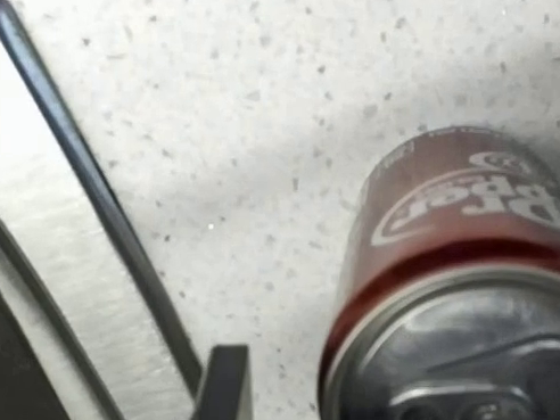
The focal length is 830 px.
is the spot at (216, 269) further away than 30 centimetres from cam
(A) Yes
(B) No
B
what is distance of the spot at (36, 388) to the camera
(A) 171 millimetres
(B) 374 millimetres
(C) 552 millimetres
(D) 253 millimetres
D
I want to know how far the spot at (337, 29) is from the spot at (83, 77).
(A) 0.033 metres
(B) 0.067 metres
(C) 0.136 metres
B
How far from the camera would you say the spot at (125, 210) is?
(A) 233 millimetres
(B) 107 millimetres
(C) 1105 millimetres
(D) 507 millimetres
A
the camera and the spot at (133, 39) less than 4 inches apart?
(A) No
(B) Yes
A
